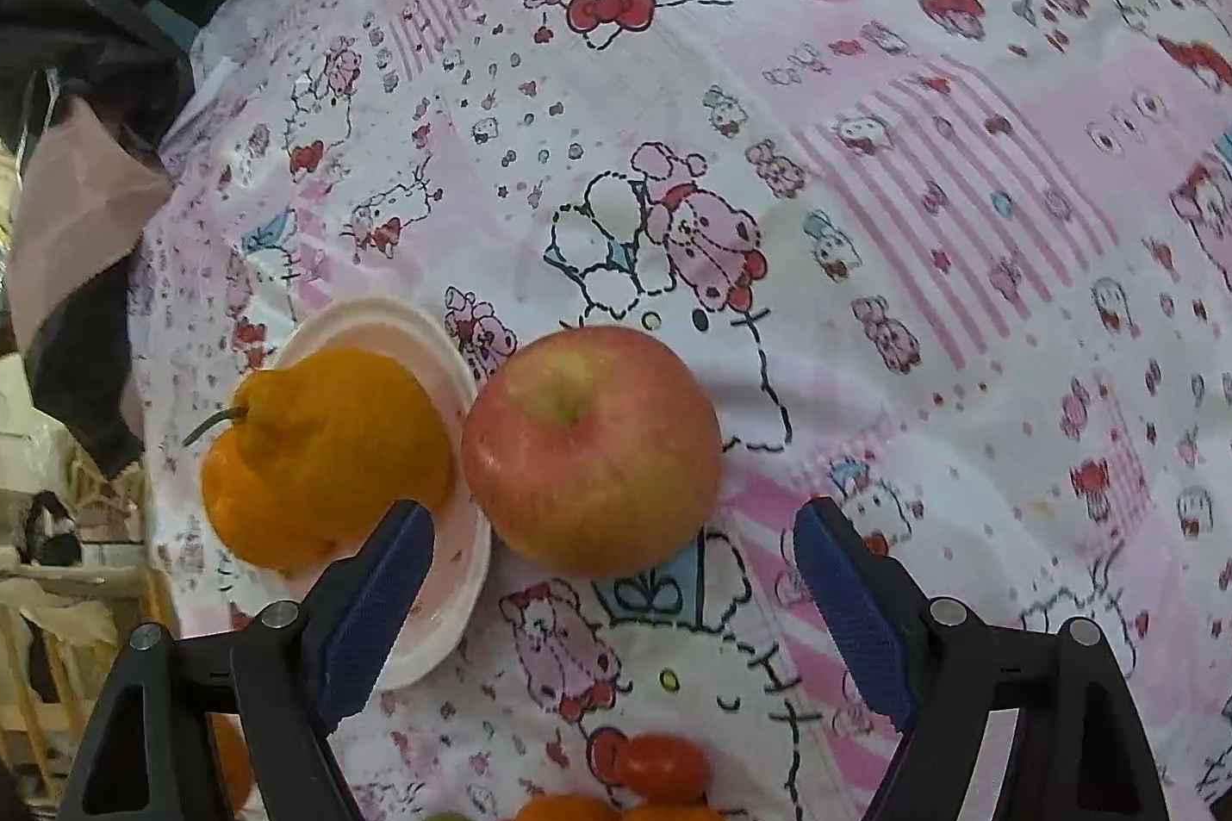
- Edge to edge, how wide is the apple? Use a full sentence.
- The true width of the apple is 7.4cm.
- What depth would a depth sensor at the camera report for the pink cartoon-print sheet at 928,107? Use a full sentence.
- Measured from the camera, the pink cartoon-print sheet is 15.6cm away.
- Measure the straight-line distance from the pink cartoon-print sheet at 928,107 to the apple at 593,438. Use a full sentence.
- As the crow flies, the pink cartoon-print sheet at 928,107 to the apple at 593,438 is 17.0cm.
